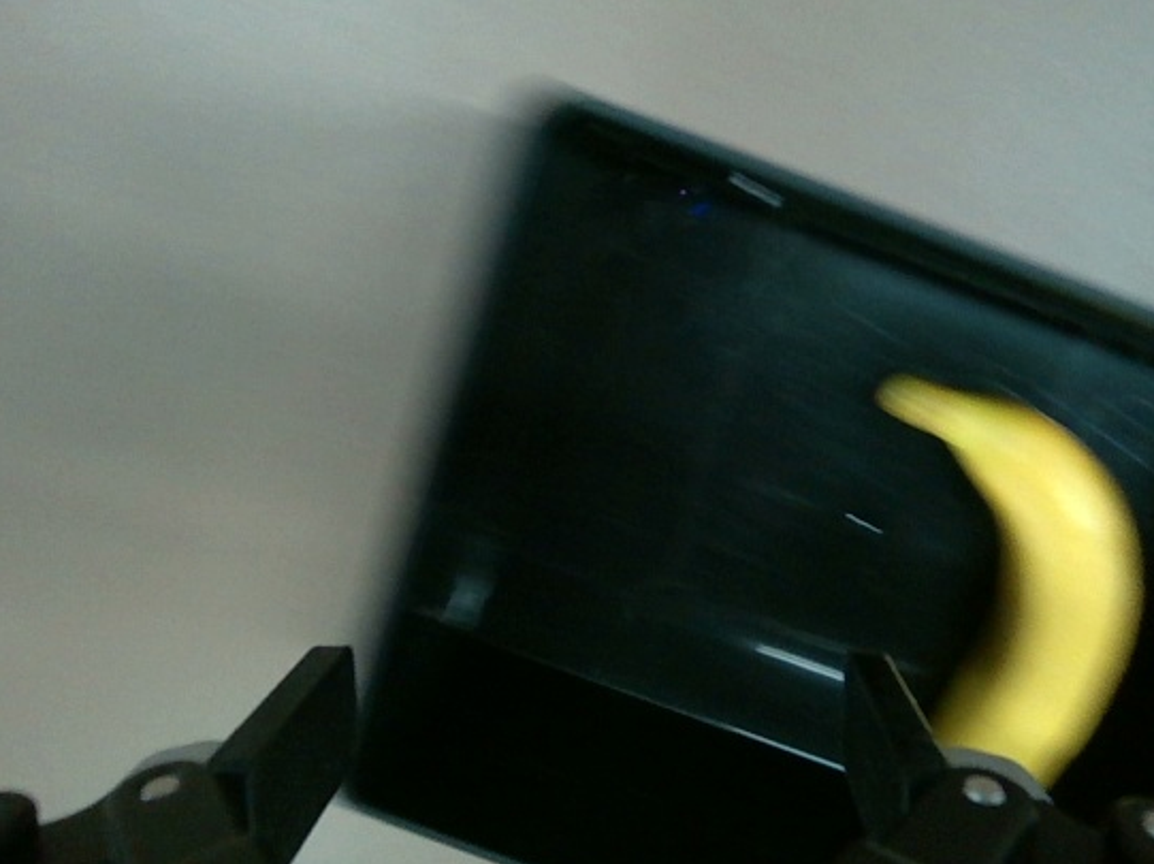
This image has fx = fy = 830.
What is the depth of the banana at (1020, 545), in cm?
32.5
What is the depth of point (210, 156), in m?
0.327
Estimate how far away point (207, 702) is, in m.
0.391
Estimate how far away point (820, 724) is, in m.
0.364
